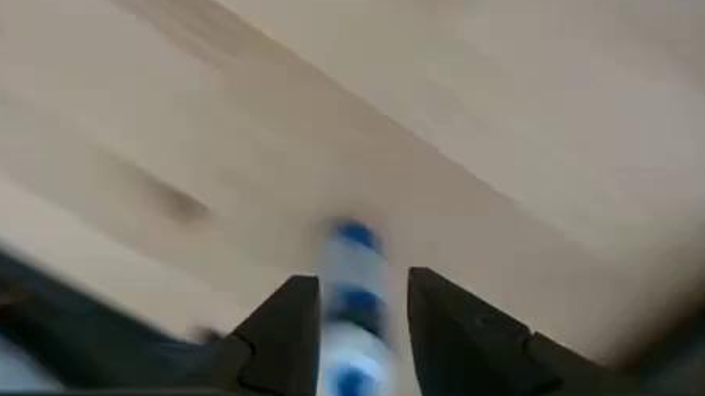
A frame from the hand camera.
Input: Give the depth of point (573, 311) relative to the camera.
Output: Maybe 301 millimetres.
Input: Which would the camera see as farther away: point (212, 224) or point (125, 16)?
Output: Point (212, 224), it's more distant.
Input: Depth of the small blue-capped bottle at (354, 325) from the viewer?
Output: The small blue-capped bottle at (354, 325) sits about 203 millimetres away.
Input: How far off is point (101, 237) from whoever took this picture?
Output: Estimated at 276 millimetres.
